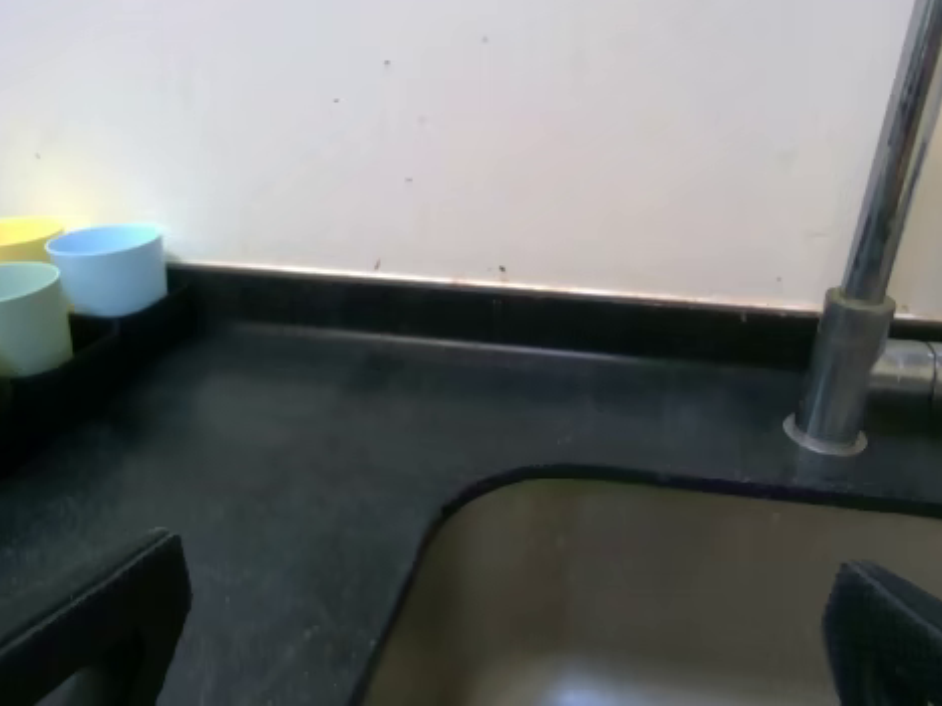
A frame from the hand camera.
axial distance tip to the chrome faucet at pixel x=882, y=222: 27 cm
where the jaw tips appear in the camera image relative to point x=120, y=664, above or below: above
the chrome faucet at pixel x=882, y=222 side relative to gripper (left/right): right
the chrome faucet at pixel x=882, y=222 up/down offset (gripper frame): down 3 cm
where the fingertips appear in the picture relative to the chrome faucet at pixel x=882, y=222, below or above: below
